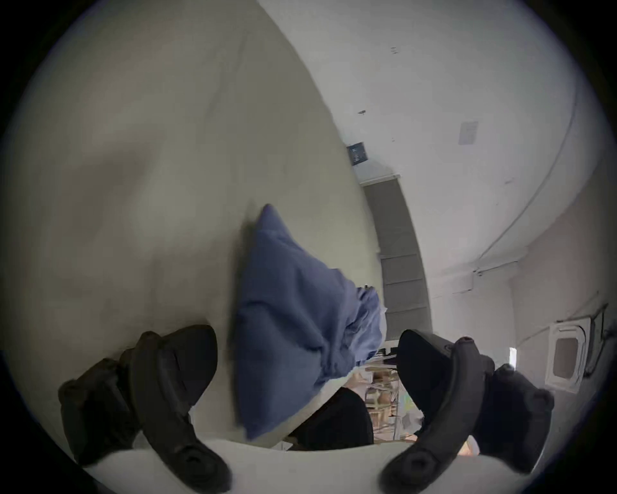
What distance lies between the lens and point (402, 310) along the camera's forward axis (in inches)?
35.44

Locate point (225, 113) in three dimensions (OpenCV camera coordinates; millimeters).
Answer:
(-68, -109, 111)

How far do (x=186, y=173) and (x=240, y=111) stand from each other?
9.4 centimetres

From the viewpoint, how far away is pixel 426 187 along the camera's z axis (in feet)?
4.708

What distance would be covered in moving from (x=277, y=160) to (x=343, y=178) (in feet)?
1.524

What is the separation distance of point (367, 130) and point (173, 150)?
1229mm

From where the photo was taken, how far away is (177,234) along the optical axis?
0.076m

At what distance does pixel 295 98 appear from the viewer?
28.6 cm

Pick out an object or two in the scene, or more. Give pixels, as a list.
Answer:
- shirt [294,316]

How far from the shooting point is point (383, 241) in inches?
43.31

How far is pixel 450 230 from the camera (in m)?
2.172

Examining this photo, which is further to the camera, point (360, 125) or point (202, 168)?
point (360, 125)

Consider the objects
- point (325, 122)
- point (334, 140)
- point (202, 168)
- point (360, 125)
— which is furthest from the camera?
point (360, 125)

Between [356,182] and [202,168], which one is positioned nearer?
[202,168]

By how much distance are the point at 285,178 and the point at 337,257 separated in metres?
0.195

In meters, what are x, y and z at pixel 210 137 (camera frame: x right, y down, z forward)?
(-0.068, -0.076, 0.099)

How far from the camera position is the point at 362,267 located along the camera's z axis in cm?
61.6

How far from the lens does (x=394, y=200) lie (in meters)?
1.189
